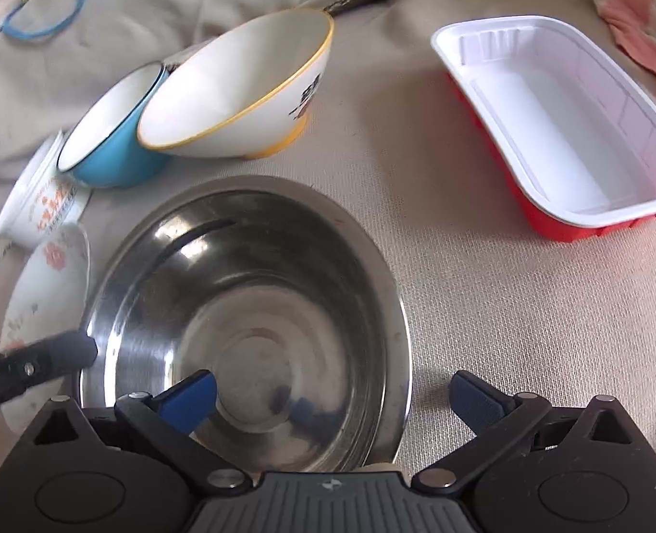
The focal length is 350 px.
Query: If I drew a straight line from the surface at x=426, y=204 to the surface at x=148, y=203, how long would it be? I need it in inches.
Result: It comes to 9 inches.
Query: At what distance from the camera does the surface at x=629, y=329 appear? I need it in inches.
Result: That's 5 inches.
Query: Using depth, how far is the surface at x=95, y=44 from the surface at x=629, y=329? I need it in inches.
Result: roughly 26 inches
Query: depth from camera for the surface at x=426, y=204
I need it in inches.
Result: That's 7 inches.
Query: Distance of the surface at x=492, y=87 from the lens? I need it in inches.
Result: 8 inches or so.
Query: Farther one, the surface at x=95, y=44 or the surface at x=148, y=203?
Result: The surface at x=95, y=44.
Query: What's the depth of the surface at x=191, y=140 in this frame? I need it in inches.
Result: Its depth is about 7 inches.
